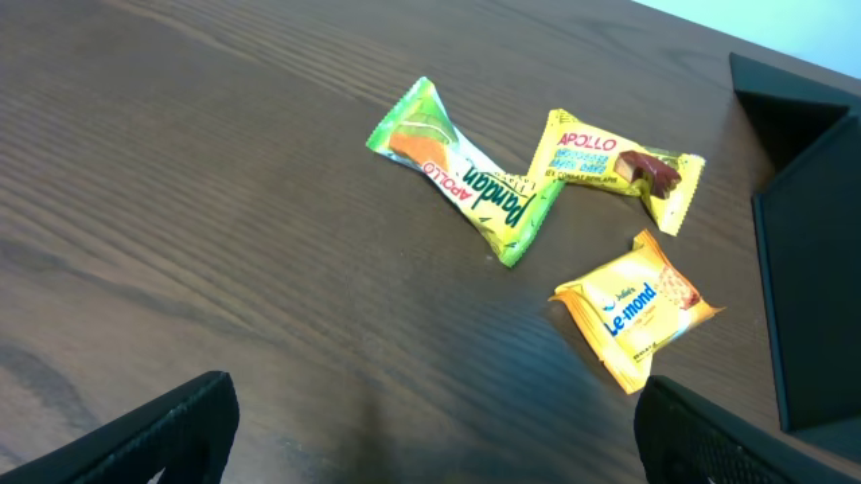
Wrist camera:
Operator: How far does the hand have to reach forward to get level with the green packet at (503,200) in inches?
Robot: 6.1 inches
Operator: Is the yellow packet at (635,303) inside 3.9 inches of the manipulator's finger tips?
Robot: no
Operator: Side offset from my fingertips to the green packet at (503,200) in inches?
Robot: right: 1.5 inches
